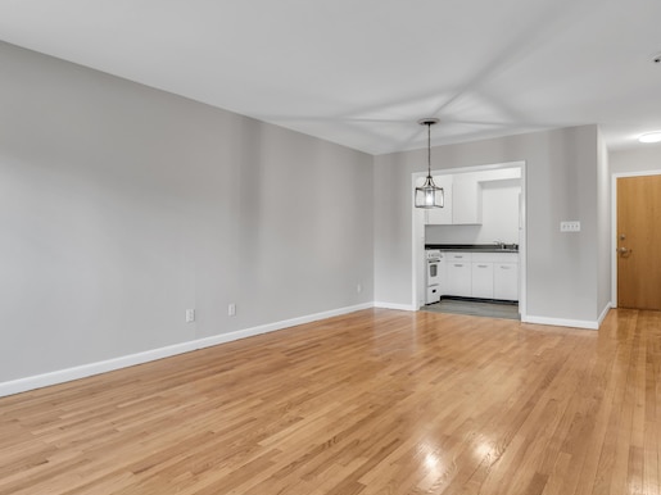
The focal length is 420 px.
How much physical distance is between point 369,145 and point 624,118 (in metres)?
3.21

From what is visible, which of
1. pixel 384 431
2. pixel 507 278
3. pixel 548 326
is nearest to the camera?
pixel 384 431

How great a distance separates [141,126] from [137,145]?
187mm

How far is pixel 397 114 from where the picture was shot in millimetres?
4688

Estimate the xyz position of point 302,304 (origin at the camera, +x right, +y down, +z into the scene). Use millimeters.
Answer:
(-367, 760, 5549)

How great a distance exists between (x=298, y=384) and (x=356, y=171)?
409cm

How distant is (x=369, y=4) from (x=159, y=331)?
10.6ft

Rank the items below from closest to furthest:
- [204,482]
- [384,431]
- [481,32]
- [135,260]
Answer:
[204,482] → [384,431] → [481,32] → [135,260]

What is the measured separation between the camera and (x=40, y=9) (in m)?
2.71

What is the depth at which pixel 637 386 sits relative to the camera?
9.69 feet

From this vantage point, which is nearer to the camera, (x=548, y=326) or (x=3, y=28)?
(x=3, y=28)

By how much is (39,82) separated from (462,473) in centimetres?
387

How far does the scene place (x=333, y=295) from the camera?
6.06 metres

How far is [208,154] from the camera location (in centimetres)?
443

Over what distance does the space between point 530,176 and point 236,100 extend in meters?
3.78

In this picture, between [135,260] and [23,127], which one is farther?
[135,260]

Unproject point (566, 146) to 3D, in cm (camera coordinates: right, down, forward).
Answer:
(297, -126, 514)

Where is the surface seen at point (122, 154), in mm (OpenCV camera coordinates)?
(-1794, -803, 3720)

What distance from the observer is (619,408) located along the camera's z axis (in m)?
2.57

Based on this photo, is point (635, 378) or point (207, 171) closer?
point (635, 378)

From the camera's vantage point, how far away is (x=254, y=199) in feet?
16.1

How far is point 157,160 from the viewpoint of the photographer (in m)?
3.97

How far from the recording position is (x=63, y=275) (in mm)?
3349
